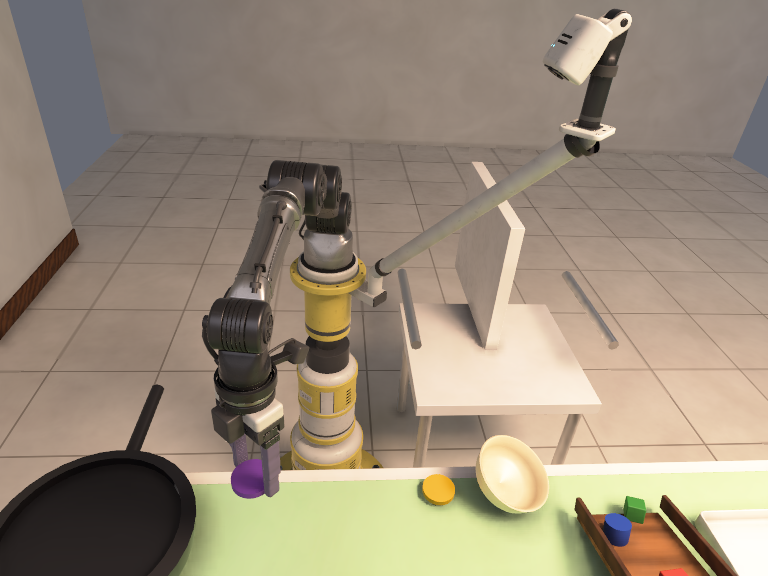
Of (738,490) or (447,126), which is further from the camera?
(447,126)

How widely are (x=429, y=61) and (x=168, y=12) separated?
2.035 meters

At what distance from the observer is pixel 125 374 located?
6.999 ft

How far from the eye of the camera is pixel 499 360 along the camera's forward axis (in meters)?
1.611

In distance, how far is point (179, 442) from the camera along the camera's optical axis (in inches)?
73.69

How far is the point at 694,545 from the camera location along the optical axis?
79.3 centimetres

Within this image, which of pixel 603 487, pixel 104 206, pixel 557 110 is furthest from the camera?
pixel 557 110

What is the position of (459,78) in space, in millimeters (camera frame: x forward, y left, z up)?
(4447, -629, 1744)

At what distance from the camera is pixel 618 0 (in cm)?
421.1

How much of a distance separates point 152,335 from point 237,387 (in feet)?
6.445

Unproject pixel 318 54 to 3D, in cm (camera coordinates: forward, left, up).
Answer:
(426.3, 52.3, 186.4)

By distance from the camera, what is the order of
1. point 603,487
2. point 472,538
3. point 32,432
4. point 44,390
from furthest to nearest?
point 44,390, point 32,432, point 603,487, point 472,538

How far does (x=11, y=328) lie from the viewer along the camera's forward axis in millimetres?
2323

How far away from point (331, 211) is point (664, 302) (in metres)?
2.404

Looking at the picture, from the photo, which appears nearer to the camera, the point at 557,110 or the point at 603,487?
the point at 603,487

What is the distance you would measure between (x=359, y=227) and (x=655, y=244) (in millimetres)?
1886

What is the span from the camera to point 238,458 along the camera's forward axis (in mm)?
701

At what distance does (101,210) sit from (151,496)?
296.9 centimetres

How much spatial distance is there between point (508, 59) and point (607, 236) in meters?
1.858

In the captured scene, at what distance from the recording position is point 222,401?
59.1cm

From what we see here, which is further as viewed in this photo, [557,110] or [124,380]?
[557,110]

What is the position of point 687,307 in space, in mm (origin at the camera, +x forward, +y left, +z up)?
(2809, -1596, -103)

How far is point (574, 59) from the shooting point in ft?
2.112
